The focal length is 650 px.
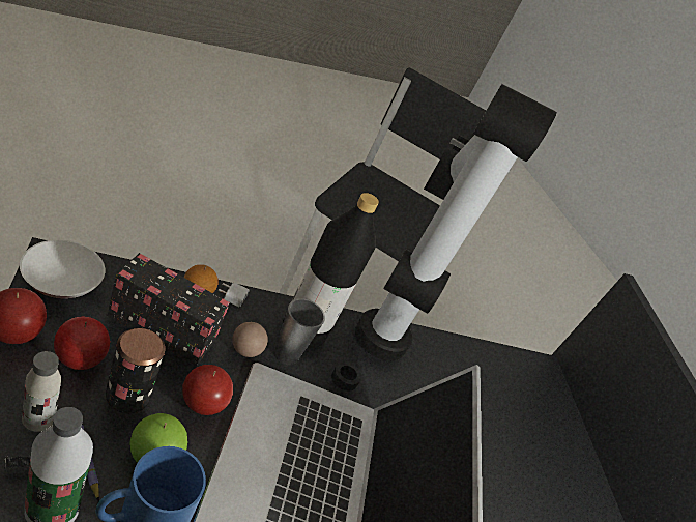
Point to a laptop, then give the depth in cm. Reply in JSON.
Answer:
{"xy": [348, 455], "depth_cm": 101.4}

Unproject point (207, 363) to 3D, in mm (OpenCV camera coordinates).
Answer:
(-231, 168, 1055)

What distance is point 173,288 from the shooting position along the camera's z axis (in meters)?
1.009

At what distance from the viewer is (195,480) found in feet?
2.680

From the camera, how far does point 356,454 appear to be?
40.17 inches

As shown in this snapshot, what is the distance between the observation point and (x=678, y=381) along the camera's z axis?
1.115 m

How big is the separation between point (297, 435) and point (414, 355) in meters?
0.341

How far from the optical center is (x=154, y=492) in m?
0.857

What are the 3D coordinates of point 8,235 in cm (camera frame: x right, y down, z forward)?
(-114.7, -8.6, 212.4)

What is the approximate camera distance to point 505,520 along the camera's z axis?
3.460 feet

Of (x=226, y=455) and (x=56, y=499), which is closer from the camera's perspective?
(x=56, y=499)

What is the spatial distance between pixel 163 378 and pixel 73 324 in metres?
0.163

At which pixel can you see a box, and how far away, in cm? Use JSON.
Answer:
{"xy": [167, 308], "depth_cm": 99.1}

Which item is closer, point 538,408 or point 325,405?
point 325,405

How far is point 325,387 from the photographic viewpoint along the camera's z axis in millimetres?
1113

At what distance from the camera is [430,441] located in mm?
953

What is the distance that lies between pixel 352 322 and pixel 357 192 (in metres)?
1.065

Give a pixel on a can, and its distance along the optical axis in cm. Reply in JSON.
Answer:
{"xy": [134, 370], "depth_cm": 86.4}

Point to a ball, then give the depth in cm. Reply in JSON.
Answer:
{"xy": [250, 339], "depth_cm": 105.8}

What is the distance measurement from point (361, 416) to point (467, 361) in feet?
1.033

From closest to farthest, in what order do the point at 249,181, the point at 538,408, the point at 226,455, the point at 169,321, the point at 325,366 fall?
the point at 226,455, the point at 169,321, the point at 325,366, the point at 538,408, the point at 249,181
